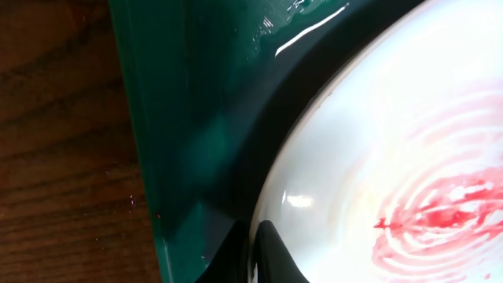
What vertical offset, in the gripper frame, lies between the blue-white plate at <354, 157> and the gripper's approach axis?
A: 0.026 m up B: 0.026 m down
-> A
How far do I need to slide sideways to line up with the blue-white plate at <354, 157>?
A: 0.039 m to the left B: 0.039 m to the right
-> B
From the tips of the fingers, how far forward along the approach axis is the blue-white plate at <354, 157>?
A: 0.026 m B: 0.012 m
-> B
